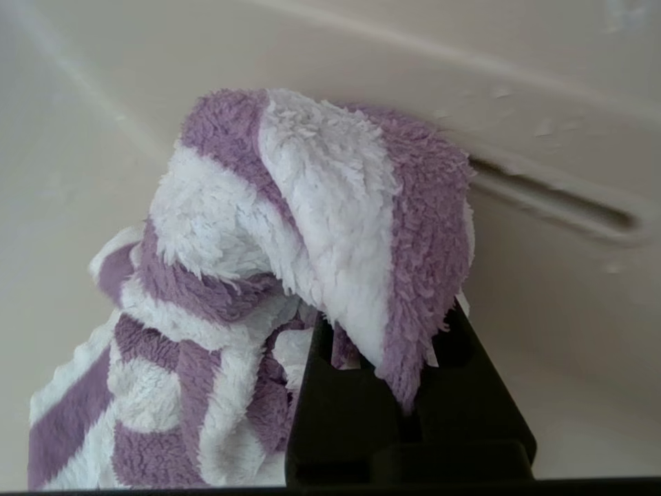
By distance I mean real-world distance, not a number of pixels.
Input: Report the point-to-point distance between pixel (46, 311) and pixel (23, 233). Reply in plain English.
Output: That's roughly 45 mm.
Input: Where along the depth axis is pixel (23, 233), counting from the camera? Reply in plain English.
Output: Around 240 mm.
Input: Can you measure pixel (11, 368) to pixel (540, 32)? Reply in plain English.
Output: approx 267 mm
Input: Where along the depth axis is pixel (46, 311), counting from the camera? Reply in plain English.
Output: Estimated at 233 mm.
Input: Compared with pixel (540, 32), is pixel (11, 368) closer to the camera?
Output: No
